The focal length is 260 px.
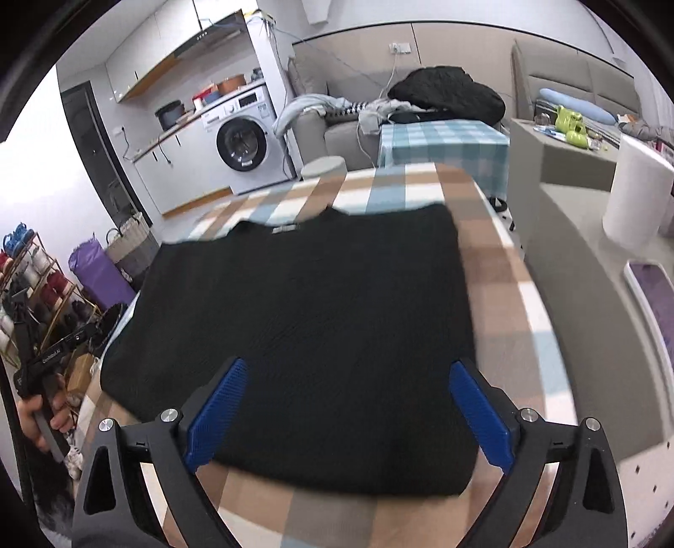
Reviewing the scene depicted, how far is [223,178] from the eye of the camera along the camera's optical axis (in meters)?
2.005

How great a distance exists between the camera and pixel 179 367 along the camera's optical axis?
23.3 cm

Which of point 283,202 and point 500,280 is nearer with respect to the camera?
point 500,280

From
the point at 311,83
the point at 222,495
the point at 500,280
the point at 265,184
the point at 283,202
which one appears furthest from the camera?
the point at 265,184

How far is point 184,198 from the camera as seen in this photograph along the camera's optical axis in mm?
2216

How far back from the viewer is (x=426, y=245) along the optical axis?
27.6 centimetres

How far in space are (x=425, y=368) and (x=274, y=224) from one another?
36.7 centimetres

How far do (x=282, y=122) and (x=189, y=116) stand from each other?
1.094 metres

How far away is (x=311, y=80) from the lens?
58.36 inches

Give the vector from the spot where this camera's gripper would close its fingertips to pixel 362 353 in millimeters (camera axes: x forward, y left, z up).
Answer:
(77, -12, -14)

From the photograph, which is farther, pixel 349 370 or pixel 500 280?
pixel 500 280

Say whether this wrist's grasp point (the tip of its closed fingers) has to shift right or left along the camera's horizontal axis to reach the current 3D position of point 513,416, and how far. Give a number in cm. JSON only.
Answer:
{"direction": "right", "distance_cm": 5.5}

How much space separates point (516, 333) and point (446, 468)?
0.133 meters

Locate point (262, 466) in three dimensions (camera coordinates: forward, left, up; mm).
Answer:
(159, 65, -137)

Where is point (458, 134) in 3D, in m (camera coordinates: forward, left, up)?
(0.959, -0.528, 0.736)

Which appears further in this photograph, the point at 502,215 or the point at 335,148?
the point at 335,148

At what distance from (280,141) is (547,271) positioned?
1.981m

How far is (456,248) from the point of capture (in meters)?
0.261

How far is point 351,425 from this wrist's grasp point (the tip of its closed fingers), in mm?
72

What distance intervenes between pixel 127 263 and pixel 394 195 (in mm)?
1687

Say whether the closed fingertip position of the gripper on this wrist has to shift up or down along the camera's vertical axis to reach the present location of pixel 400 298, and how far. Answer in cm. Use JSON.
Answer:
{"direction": "up", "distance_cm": 3.0}

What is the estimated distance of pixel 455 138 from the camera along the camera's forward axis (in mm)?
921

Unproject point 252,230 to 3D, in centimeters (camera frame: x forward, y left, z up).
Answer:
(42.2, 16.3, 10.7)

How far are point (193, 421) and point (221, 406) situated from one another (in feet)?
0.064

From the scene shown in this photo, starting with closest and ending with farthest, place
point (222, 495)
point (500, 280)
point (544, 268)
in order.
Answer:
1. point (222, 495)
2. point (500, 280)
3. point (544, 268)

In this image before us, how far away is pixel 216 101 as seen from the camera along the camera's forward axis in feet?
4.860

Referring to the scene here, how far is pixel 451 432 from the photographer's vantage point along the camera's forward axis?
146 mm
